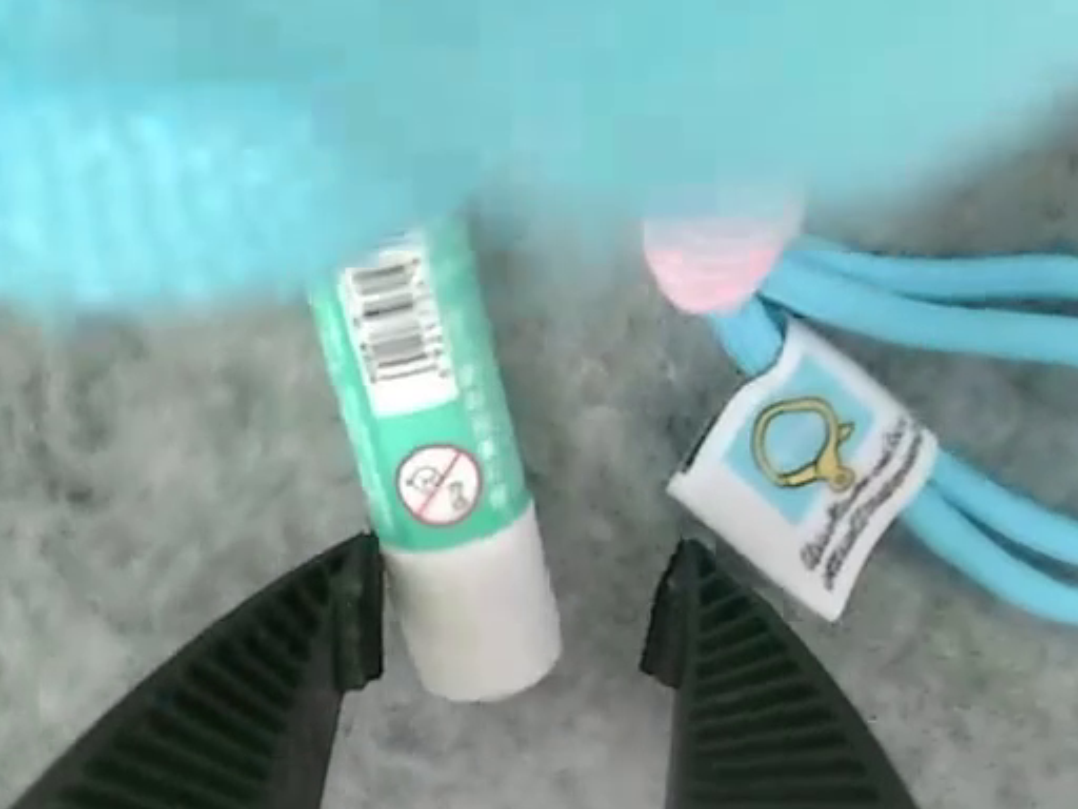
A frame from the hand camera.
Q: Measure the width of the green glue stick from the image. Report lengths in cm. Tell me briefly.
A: 2.0 cm
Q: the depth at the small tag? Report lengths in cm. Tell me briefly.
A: 12.6 cm from the camera.
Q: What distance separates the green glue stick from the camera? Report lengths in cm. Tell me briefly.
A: Roughly 11.2 cm from the viewpoint.
